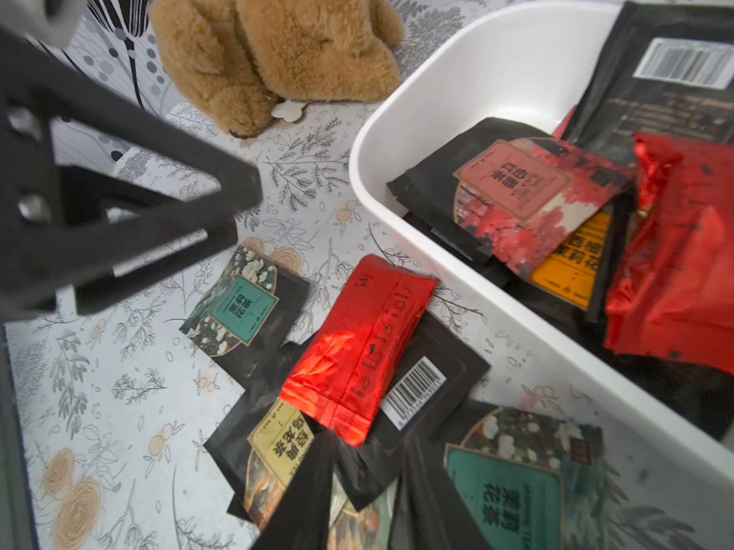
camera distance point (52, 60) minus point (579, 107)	-3 inches
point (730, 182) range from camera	4 inches
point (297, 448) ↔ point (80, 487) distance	7 inches
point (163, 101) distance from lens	19 inches
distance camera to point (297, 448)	7 inches
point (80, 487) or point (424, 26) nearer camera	point (80, 487)
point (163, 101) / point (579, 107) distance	22 inches
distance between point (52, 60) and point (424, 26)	13 inches
